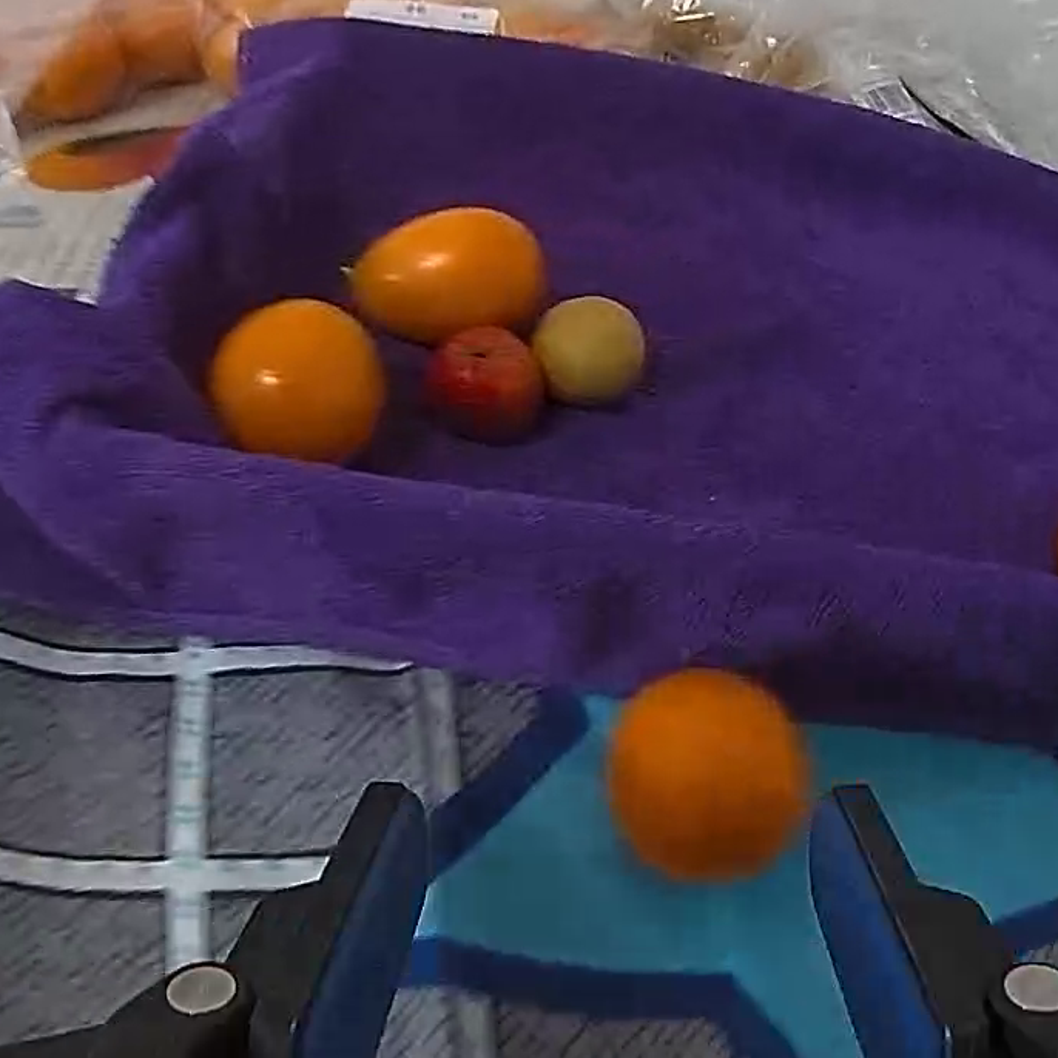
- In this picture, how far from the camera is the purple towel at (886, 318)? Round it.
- 25 centimetres
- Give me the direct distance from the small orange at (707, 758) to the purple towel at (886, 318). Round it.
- 17 centimetres
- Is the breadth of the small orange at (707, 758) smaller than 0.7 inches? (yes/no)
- no
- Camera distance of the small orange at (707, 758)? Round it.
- 13 centimetres
